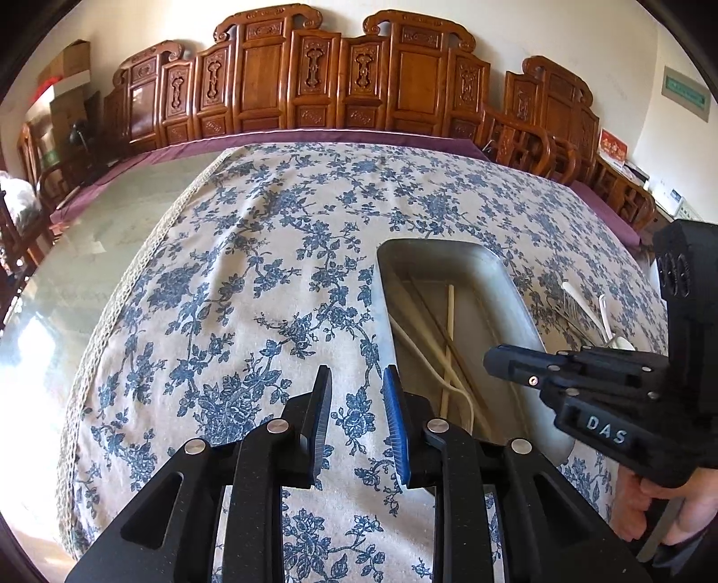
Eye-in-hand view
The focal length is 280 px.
* **pixel (269,155) camera range (millimeters):** 508
* **measured depth of pixel (293,444) (millimeters):** 76
* **sensor-to-pixel (212,181) distance (millimeters):** 412
